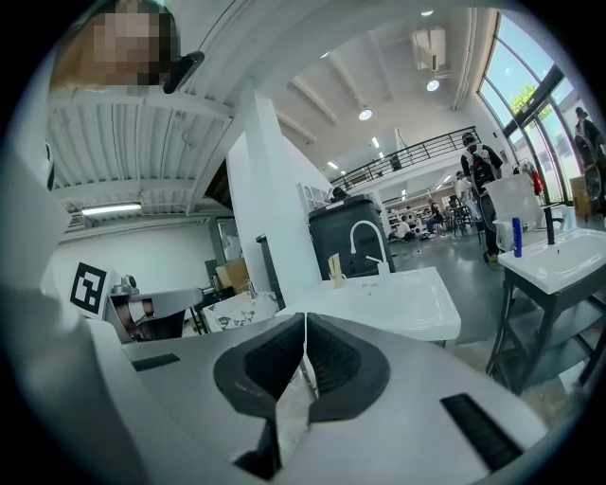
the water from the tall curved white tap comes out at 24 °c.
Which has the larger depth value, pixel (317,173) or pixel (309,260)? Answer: Pixel (317,173)
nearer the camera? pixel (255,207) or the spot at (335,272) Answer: The spot at (335,272)
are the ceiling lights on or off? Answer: the ceiling lights are on.
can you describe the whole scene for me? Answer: this is a fisheye view from a gripper inside a big, bright hall with white walls, tall windows and an upper level with a railing. there are white sinks with taps nearby, plus a small beige item and a blue one standing by them. people can be seen further back, and there's a black and white square marker on the left.
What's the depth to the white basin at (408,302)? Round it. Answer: 0.4 m
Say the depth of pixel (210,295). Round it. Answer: 1.4 m
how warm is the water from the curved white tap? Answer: it comes out at 24 °c.
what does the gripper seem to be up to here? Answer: it seems to be working around a sink, though the exact task isn't clear.
